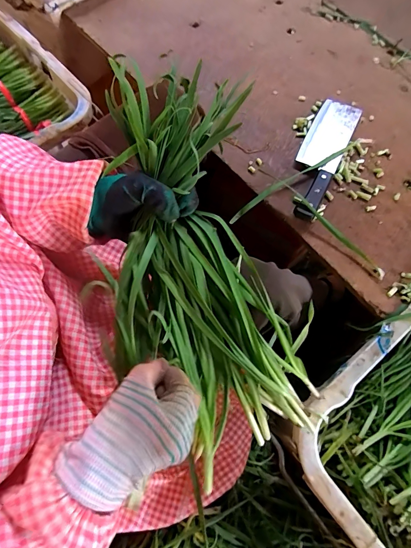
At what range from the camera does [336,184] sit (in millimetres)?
519

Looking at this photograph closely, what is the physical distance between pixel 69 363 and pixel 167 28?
2.287ft

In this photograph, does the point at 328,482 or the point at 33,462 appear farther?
the point at 328,482

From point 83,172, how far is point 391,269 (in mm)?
443

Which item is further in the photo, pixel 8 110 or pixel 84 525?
pixel 8 110

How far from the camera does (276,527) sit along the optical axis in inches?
19.69

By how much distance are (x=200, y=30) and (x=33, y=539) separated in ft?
2.744

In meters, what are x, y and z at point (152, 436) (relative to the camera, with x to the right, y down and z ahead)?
(-0.040, 0.122, 0.240)

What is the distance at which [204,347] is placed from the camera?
33.8cm

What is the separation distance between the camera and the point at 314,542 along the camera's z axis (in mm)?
525

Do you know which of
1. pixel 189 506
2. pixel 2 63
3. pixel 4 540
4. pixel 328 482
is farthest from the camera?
pixel 2 63

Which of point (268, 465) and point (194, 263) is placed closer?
point (194, 263)

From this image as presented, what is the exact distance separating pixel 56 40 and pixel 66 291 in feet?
2.332

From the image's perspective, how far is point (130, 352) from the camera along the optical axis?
0.328 meters

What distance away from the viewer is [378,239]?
0.488 meters

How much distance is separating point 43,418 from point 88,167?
243 mm

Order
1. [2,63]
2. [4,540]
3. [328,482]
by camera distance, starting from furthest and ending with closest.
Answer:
[2,63]
[328,482]
[4,540]

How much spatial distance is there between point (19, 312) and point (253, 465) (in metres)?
0.449

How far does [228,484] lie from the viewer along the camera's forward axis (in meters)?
0.470

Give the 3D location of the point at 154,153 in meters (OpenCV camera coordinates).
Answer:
(-0.052, -0.121, 0.312)

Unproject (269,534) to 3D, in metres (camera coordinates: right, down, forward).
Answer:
(0.098, 0.400, 0.500)

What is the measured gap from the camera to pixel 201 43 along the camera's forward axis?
0.651 meters

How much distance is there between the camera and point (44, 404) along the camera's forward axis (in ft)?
0.917
